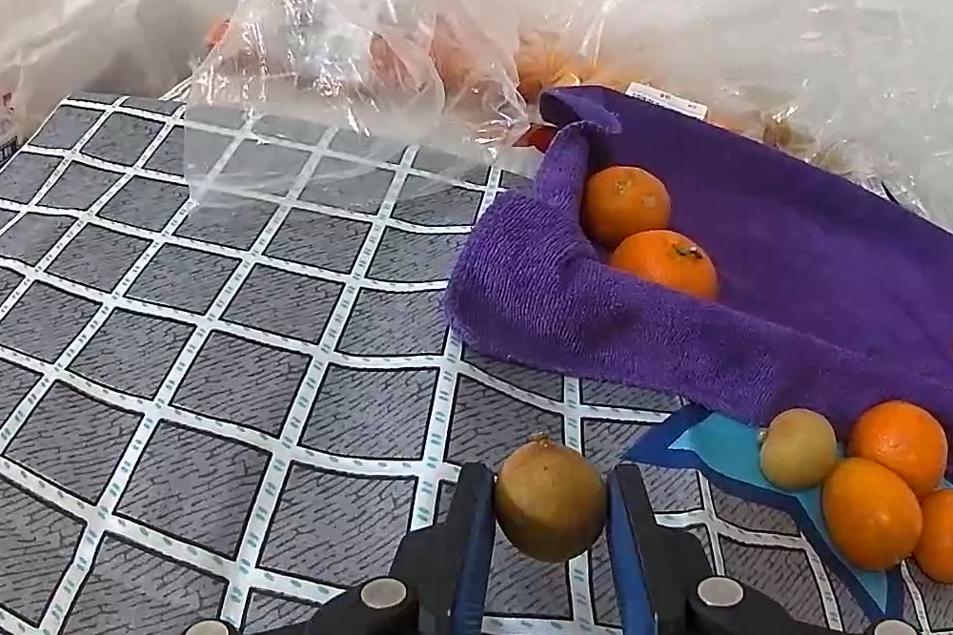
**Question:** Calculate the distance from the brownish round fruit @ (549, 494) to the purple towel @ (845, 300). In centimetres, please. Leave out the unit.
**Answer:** 24.8

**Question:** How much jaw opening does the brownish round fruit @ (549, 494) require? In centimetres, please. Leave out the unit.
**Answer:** 2.2

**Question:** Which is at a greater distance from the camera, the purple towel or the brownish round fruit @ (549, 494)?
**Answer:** purple towel

